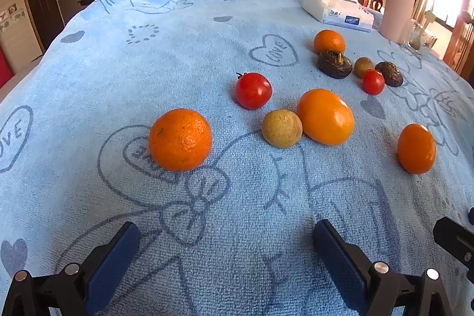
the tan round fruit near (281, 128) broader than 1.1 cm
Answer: yep
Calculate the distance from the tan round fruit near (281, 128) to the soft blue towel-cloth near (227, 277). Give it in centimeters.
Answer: 9.1
